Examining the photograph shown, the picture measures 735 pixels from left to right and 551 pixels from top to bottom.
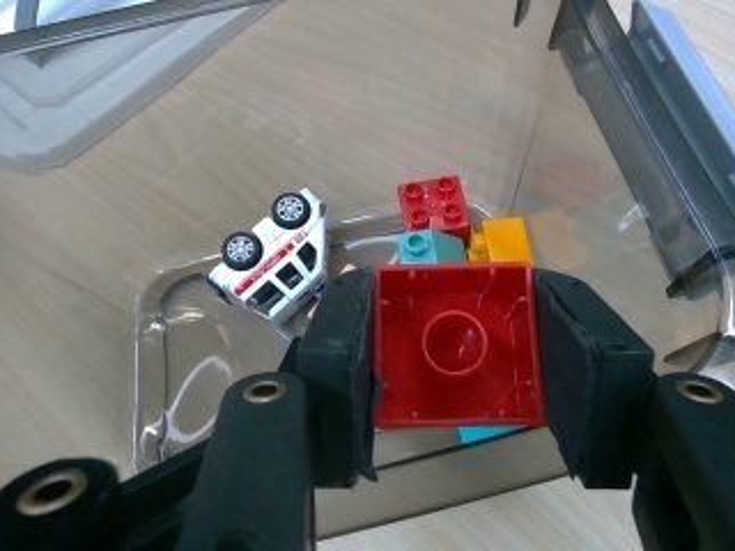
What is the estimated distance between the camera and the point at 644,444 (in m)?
0.069

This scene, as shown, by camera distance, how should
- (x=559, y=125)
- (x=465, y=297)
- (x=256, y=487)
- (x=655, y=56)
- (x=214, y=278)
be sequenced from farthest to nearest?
(x=214, y=278)
(x=559, y=125)
(x=655, y=56)
(x=465, y=297)
(x=256, y=487)

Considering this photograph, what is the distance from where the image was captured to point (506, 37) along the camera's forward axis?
179 mm

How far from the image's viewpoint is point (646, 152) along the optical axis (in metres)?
0.123

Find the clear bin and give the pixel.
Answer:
(729, 311)

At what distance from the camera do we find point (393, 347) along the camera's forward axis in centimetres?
9.9

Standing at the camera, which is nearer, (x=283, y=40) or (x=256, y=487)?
(x=256, y=487)

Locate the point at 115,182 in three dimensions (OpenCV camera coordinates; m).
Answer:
(-0.109, -0.041, 0.227)

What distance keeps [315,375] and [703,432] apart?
0.051m

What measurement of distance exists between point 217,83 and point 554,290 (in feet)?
0.539

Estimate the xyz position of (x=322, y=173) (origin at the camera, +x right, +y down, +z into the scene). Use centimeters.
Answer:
(-2.2, -5.2, 25.8)

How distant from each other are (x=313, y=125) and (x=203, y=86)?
49 mm

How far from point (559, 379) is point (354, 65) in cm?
16.0

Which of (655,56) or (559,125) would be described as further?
(559,125)

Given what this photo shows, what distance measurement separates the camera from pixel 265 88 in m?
0.206

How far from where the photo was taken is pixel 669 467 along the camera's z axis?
5.7 cm

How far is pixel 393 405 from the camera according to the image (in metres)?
0.095

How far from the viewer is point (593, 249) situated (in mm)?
162
